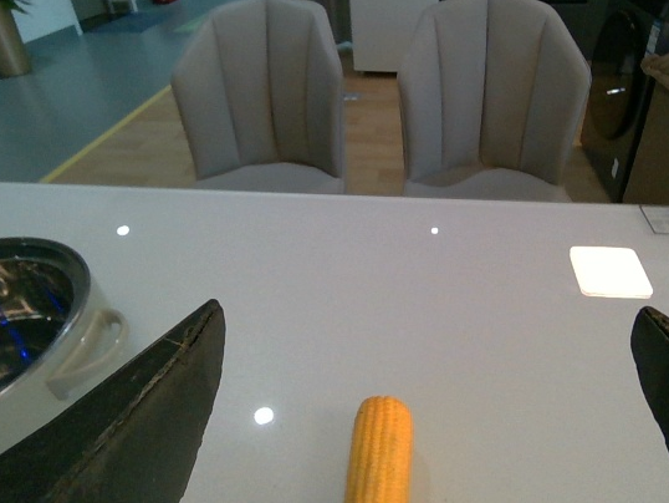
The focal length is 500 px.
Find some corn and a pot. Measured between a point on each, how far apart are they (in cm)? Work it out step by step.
Corn: at (379, 465), depth ≈ 36.8 cm
Pot: at (83, 338), depth ≈ 39.4 cm
Offset in the image plane ≈ 25.4 cm
Depth offset = 39.4 - 36.8 = 2.6 cm
Distance = √(offset in the image plane² + depth offset²) = √(25.4² + 2.6²) = 25.5 cm
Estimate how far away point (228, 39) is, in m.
1.179
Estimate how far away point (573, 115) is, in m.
1.109
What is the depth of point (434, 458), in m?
0.427
